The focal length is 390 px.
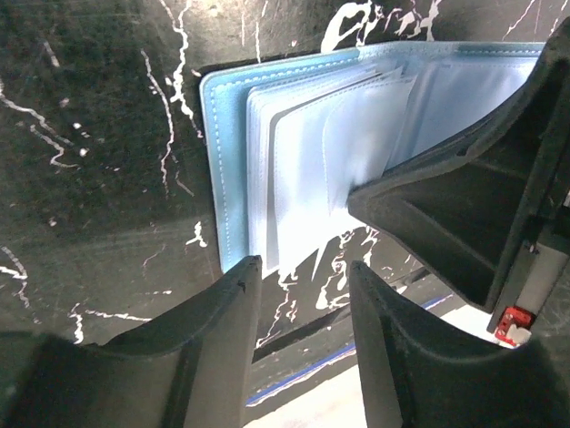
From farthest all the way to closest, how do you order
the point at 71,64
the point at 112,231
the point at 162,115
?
the point at 112,231 → the point at 162,115 → the point at 71,64

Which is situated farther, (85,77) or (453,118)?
(453,118)

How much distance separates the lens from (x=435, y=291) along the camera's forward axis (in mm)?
380

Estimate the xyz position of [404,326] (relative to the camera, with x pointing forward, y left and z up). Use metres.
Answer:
(0.081, -0.025, -0.024)

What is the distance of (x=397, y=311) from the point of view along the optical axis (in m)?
0.09

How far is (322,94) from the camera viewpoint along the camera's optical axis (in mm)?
137

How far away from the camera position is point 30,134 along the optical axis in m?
0.11

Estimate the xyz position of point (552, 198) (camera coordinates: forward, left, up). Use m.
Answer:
(0.103, -0.074, 0.004)

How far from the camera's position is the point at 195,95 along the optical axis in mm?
126

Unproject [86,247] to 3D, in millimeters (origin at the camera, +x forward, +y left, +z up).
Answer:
(148, 72, -12)

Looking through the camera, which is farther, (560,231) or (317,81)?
(317,81)

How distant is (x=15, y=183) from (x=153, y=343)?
0.265 ft

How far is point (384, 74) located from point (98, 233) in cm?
11.9

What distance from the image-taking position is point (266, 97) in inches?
5.03

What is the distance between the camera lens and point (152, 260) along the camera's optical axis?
6.60 inches

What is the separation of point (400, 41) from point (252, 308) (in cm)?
11.1

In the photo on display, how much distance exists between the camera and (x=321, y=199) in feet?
0.58

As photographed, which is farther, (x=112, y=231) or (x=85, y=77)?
(x=112, y=231)

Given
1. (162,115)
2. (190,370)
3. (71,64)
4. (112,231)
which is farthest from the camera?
(112,231)

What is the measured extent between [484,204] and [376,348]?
2.96 inches

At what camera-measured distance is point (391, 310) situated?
0.09m

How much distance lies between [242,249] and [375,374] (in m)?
0.11
